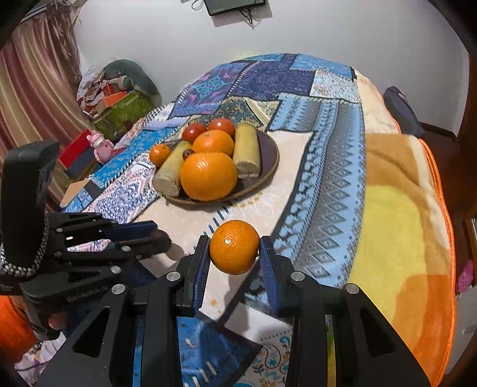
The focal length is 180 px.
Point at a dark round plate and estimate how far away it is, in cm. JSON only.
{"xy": [270, 155], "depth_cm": 25.5}
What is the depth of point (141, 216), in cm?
23.3
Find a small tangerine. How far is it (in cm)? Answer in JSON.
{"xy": [159, 154], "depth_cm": 26.7}
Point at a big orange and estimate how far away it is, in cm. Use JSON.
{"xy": [209, 176], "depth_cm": 19.2}
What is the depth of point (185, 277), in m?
0.08
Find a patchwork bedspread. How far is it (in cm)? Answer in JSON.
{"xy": [298, 77], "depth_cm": 38.6}
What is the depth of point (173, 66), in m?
1.20
